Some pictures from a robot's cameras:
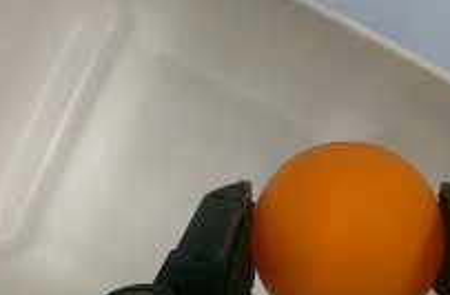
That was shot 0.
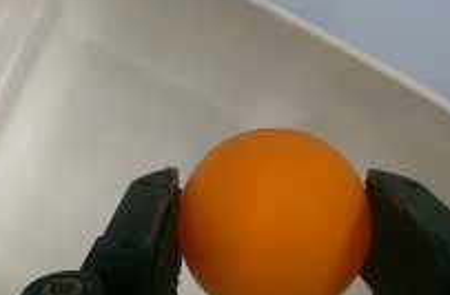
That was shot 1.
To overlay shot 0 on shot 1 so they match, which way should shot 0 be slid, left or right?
Left.
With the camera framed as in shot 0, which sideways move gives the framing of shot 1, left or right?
Right.
